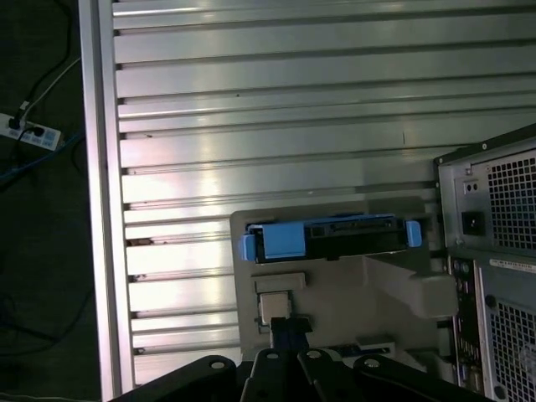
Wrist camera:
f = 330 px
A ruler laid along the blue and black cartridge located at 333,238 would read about 11.4cm.
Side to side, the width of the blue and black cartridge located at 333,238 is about 2.7cm.
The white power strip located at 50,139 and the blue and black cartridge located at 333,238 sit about 128.5cm from each other.
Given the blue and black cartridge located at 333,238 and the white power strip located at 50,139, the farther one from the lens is the white power strip.
